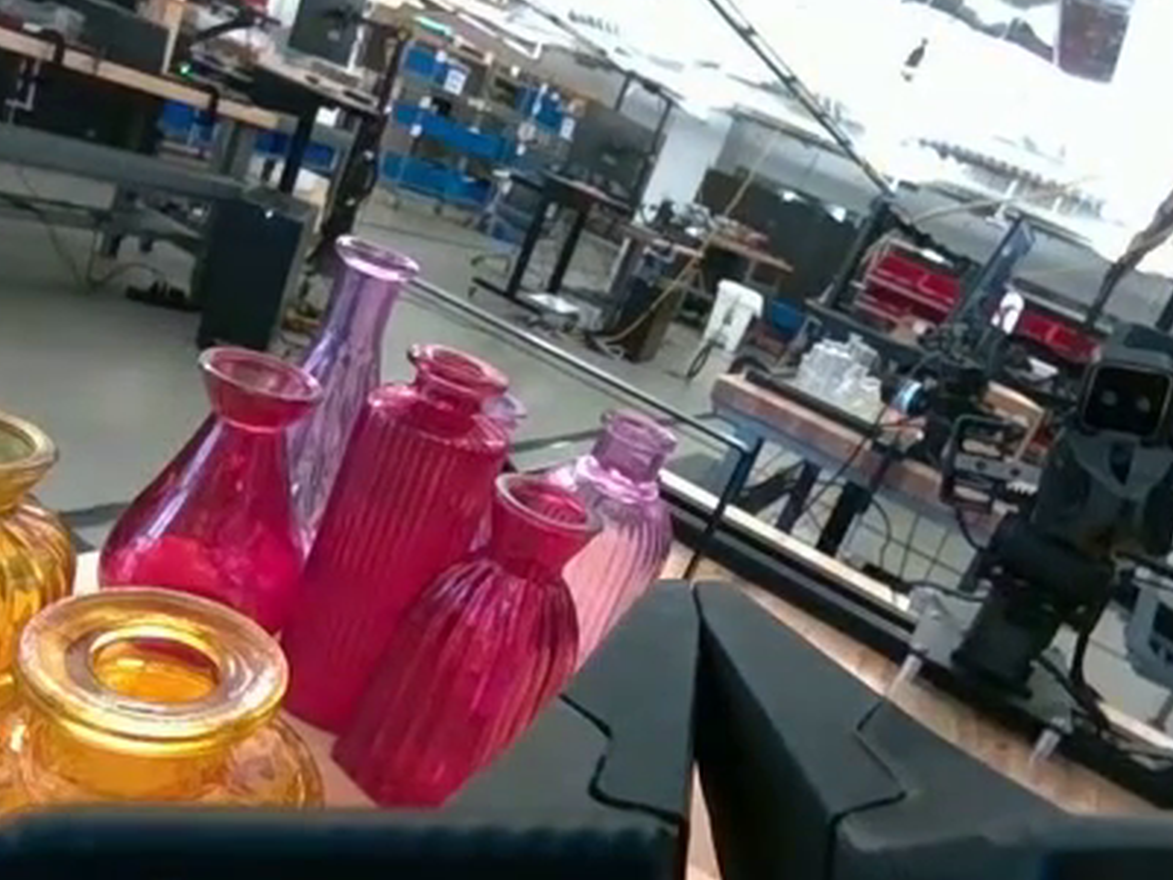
Prompt: Does a 0.02 meters opening suffice to grasp the taller ribbed red vase seen at (422, 460) across its width?
A) No
B) Yes
Response: A

Prompt: How much does the taller ribbed red vase seen at (422, 460) measure along its longest side?
A) 0.134 meters
B) 0.022 meters
C) 0.040 meters
D) 0.073 meters
Response: A

Prompt: How far off is the taller ribbed red vase seen at (422, 460) from the yellow vase seen at (130, 714)?
A) 0.744 meters
B) 0.156 meters
C) 0.340 meters
D) 1.628 meters
Response: B

Prompt: What's the distance from my viewpoint to the taller ribbed red vase seen at (422, 460)?
A) 0.300 meters
B) 0.494 meters
Response: A

